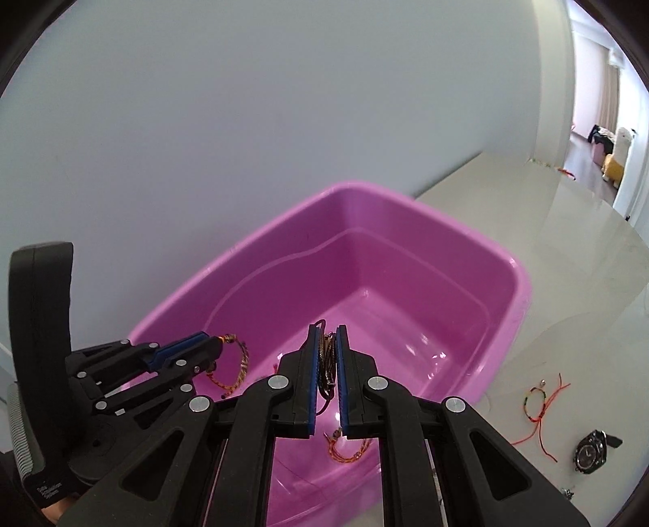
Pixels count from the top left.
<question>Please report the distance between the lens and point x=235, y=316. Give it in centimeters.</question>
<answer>28.5 centimeters</answer>
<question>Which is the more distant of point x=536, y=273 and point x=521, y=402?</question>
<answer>Point x=536, y=273</answer>
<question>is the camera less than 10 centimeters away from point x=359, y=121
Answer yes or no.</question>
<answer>No</answer>
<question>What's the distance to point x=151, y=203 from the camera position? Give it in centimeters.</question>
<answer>25.0 centimeters</answer>
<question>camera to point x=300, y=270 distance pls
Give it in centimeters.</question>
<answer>31.4 centimeters</answer>
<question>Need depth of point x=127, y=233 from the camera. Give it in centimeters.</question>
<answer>24.6 centimeters</answer>
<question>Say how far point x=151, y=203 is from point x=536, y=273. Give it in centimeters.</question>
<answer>62.7 centimeters</answer>
